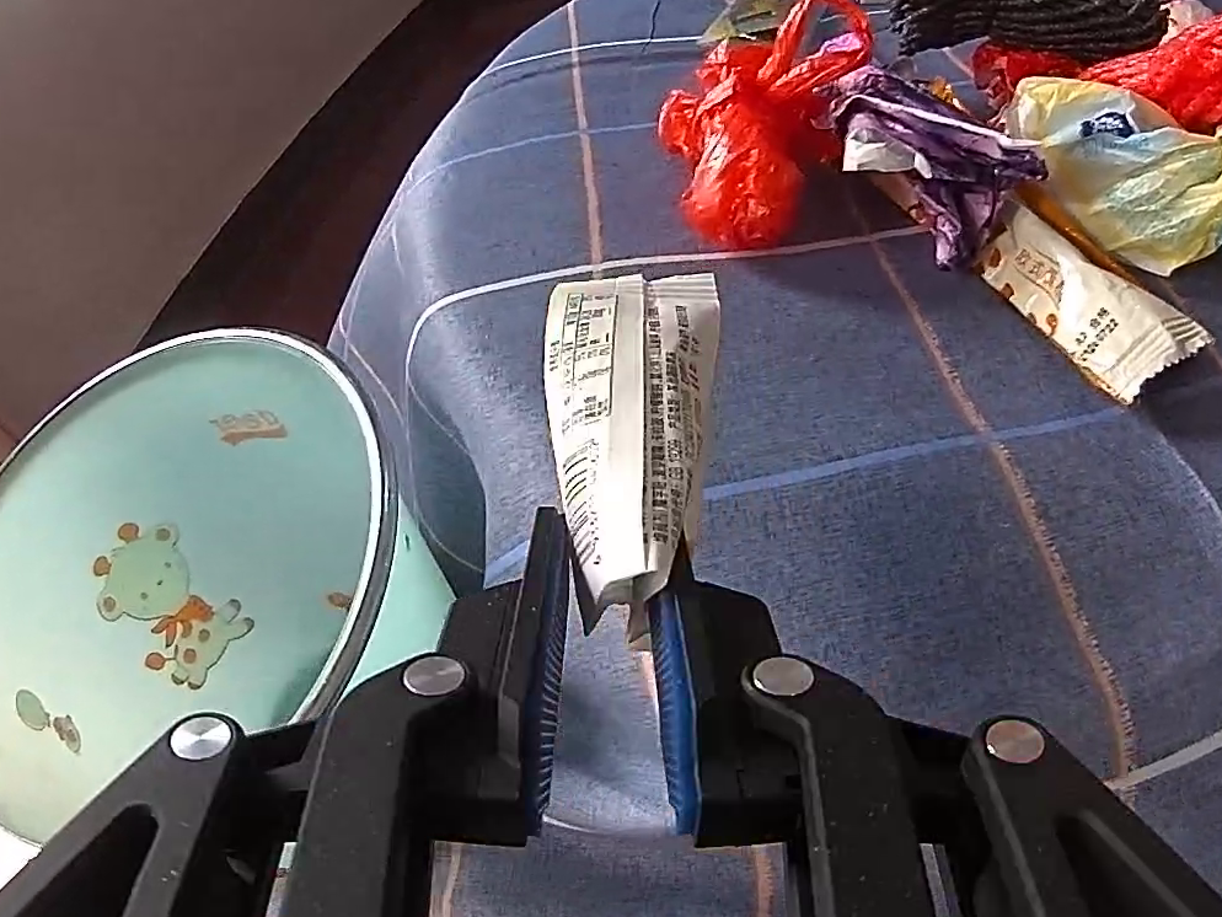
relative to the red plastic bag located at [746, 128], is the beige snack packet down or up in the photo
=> Down.
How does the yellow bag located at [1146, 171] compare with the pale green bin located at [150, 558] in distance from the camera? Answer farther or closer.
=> Closer.
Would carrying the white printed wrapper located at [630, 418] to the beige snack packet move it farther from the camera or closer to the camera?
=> Farther.
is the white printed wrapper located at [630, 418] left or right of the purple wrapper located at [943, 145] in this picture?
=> Left.
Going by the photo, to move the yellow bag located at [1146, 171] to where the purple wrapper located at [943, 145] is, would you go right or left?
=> Left.
